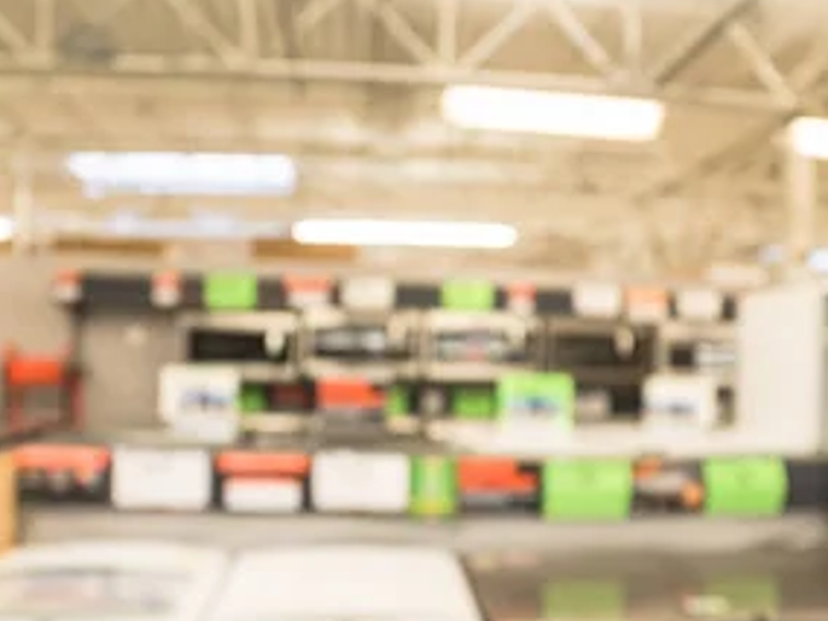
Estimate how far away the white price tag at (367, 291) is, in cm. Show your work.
Edges: (339, 293), (395, 293)
True size ≈ 23.5 cm
Size in pixels = 395 − 339 = 56 px
Focal length ≈ 790 px
Depth = focal length × true size ÷ size in pixels = 790 × 23.5 ÷ 56 = 331.5 cm
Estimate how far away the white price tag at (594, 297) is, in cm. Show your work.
Edges: (572, 300), (622, 300)
True size ≈ 21.5 cm
Size in pixels = 622 − 572 = 50 px
Depth = focal length × true size ÷ size in pixels = 790 × 21.5 ÷ 50 = 339.7 cm
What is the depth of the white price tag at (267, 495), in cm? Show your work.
Edges: (221, 495), (304, 495)
True size ≈ 24.5 cm
Size in pixels = 304 − 221 = 83 px
Depth = focal length × true size ÷ size in pixels = 790 × 24.5 ÷ 83 = 233.2 cm
